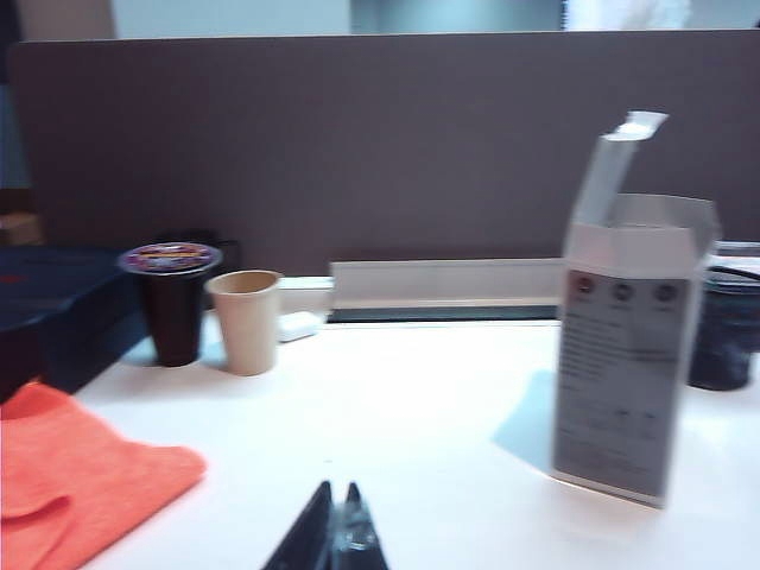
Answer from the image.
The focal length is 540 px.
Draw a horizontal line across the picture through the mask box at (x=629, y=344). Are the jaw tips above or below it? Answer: below
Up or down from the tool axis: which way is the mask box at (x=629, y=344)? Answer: down
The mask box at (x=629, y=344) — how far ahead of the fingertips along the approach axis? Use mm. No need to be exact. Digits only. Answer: 213
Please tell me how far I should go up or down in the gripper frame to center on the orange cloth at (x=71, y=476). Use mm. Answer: down by 231
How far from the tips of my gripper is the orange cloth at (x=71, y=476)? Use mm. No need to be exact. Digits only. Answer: 384
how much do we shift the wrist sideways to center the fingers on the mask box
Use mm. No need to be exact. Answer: right by 156
